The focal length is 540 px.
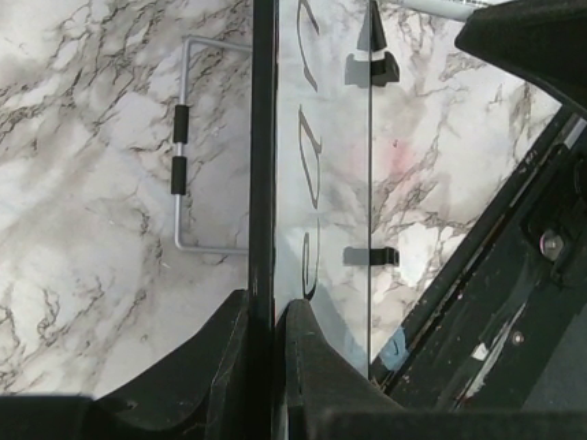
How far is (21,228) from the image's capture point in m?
0.329

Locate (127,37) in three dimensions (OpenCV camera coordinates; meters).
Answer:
(-0.113, -0.124, 0.369)

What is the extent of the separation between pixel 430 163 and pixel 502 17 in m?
0.325

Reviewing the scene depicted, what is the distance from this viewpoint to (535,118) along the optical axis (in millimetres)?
532

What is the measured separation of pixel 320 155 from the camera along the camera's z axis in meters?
0.191

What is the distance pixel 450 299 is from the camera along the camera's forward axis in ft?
1.541

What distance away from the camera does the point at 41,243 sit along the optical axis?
0.333 m

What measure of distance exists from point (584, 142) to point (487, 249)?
17.4cm

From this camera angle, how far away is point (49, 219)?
0.336 m

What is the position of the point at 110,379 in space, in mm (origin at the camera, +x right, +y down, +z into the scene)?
(-119, 103, 341)

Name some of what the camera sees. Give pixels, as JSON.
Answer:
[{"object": "wire stand", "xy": [181, 142]}]

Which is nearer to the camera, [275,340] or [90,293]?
[275,340]

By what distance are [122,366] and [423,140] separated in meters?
0.306

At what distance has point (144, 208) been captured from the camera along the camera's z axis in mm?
362

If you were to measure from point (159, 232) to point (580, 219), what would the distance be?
41.2 cm

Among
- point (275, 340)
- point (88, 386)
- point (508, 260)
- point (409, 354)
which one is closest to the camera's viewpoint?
point (275, 340)

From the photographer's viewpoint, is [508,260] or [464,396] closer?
[464,396]

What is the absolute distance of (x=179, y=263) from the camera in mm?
369
